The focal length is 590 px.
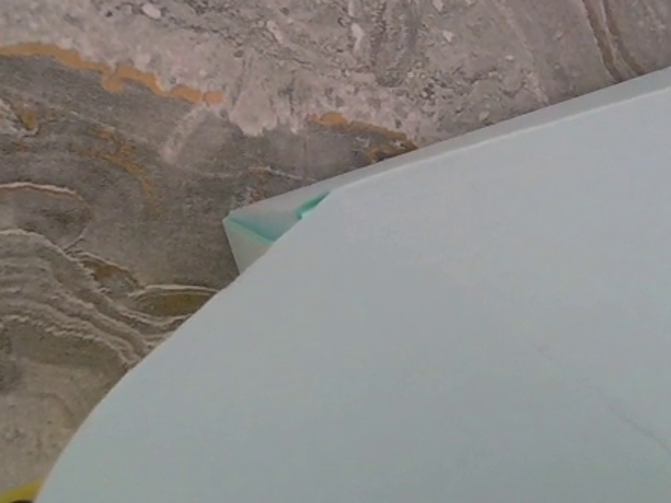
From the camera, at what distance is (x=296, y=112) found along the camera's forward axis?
4.35 inches

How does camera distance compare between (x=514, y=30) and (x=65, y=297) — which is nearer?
(x=65, y=297)

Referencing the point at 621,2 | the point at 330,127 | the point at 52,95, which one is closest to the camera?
the point at 52,95

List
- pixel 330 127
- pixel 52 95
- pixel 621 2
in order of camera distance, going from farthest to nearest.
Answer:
pixel 621 2
pixel 330 127
pixel 52 95

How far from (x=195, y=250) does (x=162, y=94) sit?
0.027 meters

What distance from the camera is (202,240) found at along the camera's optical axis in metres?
0.105

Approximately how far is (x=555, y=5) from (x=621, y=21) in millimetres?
24

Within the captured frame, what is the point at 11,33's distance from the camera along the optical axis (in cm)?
8.9

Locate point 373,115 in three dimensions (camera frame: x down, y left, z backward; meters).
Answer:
(-0.027, -0.008, -0.118)

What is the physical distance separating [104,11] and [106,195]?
30 millimetres

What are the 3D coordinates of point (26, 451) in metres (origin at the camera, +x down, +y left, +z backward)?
(0.032, 0.049, -0.096)

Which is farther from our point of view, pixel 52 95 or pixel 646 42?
pixel 646 42

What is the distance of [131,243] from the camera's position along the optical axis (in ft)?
0.328

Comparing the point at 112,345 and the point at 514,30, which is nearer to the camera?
the point at 112,345

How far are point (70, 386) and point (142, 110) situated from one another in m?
0.047

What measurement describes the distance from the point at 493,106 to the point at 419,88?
20 millimetres

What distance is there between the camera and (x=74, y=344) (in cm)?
9.8

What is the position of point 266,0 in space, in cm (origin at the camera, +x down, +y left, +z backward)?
(-4.6, 1.3, -10.6)

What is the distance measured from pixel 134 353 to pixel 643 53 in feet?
0.471

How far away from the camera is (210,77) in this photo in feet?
0.338

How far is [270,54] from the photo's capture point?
107 mm

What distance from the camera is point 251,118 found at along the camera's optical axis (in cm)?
10.7

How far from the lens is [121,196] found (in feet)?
0.323
